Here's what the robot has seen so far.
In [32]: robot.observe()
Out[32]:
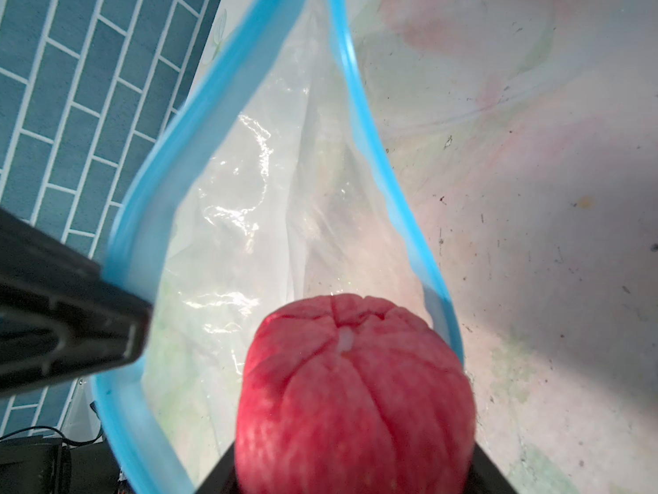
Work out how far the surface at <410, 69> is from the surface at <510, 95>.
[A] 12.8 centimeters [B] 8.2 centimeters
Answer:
B
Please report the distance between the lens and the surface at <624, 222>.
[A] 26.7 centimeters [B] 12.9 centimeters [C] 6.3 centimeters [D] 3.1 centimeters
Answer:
B
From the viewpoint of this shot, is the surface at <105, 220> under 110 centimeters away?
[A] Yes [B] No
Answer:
A
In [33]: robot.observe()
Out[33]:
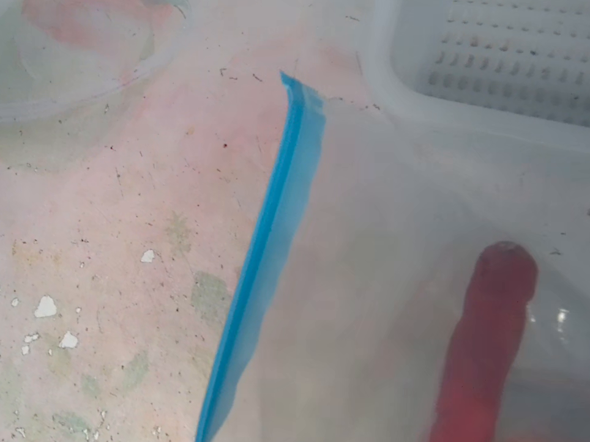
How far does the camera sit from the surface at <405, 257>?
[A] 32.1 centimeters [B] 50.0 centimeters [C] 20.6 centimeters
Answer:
A
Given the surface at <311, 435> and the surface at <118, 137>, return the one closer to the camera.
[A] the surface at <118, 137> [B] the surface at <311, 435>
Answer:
B
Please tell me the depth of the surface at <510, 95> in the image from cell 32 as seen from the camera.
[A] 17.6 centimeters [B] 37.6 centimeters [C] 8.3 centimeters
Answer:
A
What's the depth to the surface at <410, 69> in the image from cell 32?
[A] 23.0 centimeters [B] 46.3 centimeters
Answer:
A
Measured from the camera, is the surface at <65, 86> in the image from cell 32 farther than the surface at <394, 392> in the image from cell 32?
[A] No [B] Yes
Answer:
B
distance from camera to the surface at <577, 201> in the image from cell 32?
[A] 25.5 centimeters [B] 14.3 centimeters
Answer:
B
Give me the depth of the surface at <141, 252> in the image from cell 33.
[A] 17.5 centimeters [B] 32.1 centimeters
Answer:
B
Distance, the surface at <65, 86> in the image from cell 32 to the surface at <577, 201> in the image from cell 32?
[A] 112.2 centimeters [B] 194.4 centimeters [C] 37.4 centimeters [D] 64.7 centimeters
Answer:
D
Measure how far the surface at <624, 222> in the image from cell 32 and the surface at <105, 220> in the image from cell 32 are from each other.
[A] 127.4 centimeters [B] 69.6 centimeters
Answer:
B
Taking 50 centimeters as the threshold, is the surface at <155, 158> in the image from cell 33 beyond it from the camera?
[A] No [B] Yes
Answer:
A
